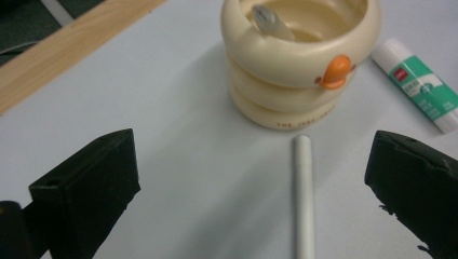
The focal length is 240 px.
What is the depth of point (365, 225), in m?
0.180
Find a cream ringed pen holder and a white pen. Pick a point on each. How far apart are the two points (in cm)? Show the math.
Cream ringed pen holder: pixel (299, 59), depth ≈ 13.1 cm
White pen: pixel (304, 199), depth ≈ 18.7 cm
Difference across the image ≈ 9.7 cm
Depth difference = 18.7 - 13.1 = 5.6 cm
Total distance = √(difference across the image² + depth difference²) = √(9.7² + 5.6²) = 11.2 cm
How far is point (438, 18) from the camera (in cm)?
25.5
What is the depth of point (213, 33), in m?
0.270
